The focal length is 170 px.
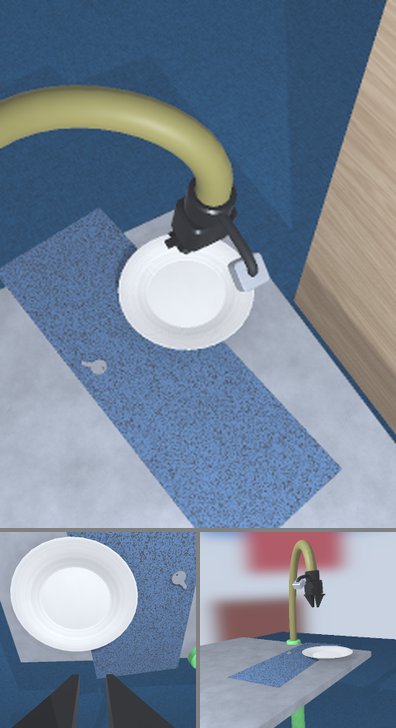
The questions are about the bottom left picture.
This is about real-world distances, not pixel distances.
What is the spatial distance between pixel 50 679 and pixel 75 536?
1598mm

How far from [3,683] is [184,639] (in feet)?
5.74

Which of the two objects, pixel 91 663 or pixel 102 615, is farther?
pixel 91 663

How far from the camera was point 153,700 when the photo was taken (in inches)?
80.18

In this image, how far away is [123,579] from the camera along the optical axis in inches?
12.37

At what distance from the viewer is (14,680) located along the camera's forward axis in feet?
5.42

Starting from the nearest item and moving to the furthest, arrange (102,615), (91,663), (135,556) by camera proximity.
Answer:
(135,556)
(102,615)
(91,663)

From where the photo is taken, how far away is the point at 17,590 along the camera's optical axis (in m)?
0.31

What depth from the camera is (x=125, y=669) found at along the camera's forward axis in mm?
486

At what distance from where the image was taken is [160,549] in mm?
304

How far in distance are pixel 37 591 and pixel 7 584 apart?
5.7 cm

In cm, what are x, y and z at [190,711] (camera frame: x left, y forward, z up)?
(-117.8, 224.0, -103.4)

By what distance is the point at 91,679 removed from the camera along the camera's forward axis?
1.73m

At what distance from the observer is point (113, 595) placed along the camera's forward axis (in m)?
0.34

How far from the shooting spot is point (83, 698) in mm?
1911

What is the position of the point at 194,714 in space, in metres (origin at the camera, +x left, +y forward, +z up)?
(-1.261, 2.297, -1.100)

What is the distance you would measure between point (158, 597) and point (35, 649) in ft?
1.00

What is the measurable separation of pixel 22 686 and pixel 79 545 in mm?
1764

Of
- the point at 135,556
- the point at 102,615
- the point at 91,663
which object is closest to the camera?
the point at 135,556

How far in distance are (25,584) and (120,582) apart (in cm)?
17.3

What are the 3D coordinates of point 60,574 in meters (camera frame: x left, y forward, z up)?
(0.067, 0.312, 0.101)
